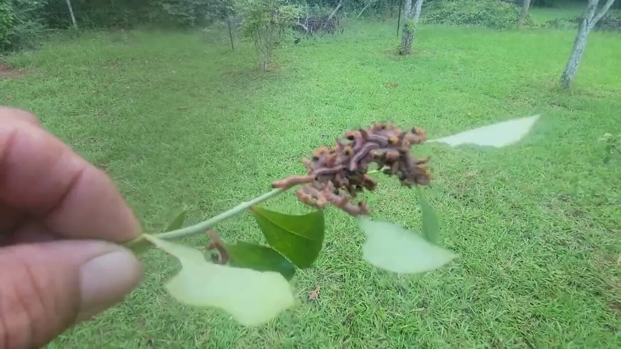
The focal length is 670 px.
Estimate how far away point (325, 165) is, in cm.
19.0
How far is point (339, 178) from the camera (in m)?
0.188
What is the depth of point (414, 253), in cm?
17.9
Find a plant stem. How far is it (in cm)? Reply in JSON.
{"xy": [204, 224], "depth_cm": 19.8}
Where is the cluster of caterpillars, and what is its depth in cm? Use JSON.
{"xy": [354, 166], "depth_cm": 18.4}
